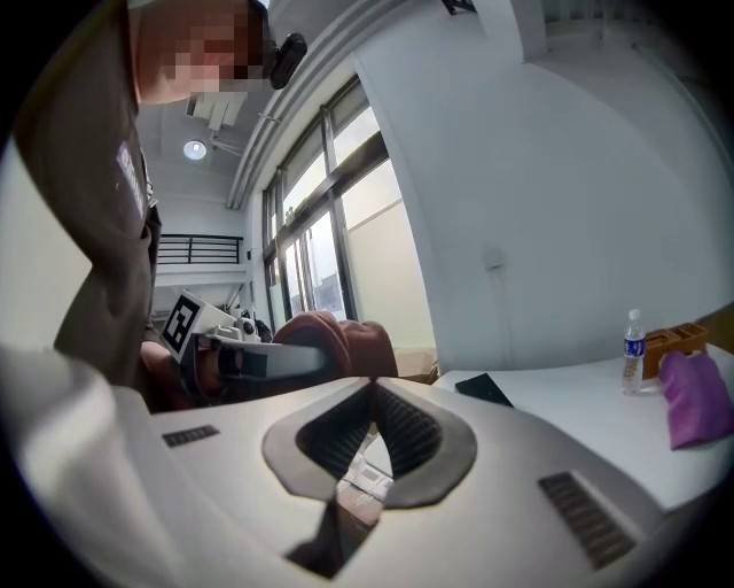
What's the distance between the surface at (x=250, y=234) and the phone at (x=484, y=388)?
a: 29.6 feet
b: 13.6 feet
b: 13.6 feet
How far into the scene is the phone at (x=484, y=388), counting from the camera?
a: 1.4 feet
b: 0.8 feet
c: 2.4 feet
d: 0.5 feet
a: 1.4 feet
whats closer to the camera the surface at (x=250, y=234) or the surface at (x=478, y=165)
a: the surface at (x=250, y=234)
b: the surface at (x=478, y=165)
b: the surface at (x=478, y=165)
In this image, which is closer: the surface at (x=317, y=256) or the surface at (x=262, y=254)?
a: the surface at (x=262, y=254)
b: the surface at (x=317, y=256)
b: the surface at (x=317, y=256)
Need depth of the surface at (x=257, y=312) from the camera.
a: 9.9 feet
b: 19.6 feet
a: 9.9 feet
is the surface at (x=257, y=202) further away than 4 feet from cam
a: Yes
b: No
a: Yes
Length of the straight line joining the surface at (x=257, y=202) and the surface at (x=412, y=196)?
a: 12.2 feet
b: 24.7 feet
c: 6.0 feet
a: 12.2 feet
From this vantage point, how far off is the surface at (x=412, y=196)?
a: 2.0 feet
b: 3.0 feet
b: 3.0 feet
